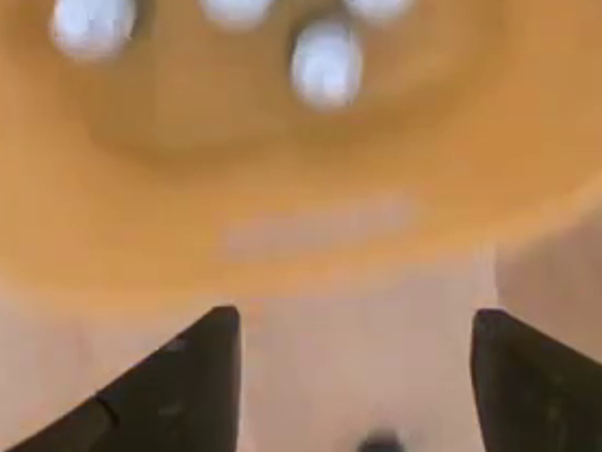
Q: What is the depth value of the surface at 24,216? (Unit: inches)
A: 6.1
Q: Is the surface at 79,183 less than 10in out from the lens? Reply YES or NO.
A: YES.
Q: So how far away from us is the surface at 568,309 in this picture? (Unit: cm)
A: 23.8
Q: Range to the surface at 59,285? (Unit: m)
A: 0.140
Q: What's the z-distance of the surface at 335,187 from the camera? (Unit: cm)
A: 17.0
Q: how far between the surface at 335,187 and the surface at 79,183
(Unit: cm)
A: 6.5
